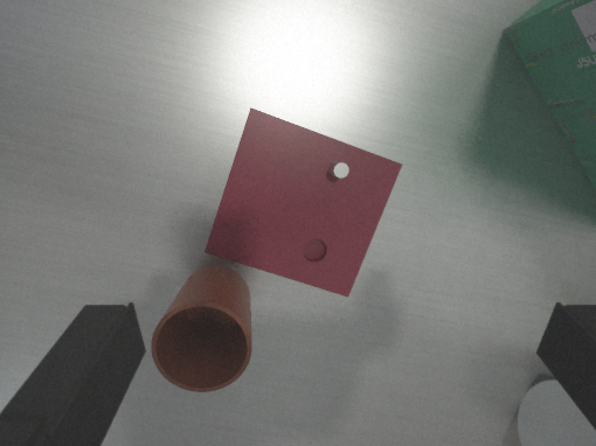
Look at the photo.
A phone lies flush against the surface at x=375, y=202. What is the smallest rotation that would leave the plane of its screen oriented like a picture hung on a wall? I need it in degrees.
Approx. 90 deg.
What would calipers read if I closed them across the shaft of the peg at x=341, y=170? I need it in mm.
Approx. 7 millimetres.
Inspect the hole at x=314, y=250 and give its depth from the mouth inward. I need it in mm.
Approx. 5 millimetres.
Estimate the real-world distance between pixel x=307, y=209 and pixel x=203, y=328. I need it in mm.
Approx. 82 millimetres.
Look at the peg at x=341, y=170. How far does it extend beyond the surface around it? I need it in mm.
Approx. 12 millimetres.
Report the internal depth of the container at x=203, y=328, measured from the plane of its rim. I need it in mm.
Approx. 46 millimetres.
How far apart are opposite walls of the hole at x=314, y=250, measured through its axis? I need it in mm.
Approx. 12 millimetres.
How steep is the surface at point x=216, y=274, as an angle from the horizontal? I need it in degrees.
Approx. 88 deg.
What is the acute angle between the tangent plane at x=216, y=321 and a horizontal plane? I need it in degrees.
Approx. 0 deg.
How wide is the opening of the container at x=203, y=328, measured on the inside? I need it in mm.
Approx. 35 millimetres.
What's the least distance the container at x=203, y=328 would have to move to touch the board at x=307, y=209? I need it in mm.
Approx. 6 millimetres.
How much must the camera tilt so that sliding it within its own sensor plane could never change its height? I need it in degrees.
Approx. 13 deg.
